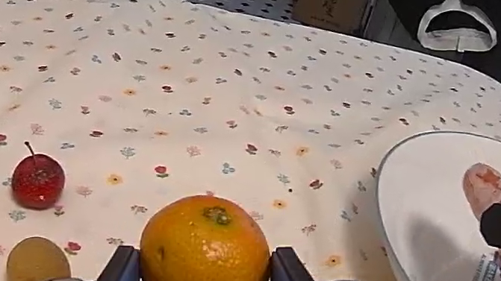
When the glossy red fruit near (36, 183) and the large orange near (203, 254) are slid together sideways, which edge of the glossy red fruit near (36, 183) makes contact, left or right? Right
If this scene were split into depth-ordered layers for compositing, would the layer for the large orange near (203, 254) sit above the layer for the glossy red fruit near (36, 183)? Yes
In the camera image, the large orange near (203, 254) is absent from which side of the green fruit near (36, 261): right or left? Left
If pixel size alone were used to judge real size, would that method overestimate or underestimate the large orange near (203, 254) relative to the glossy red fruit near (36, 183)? Overestimate
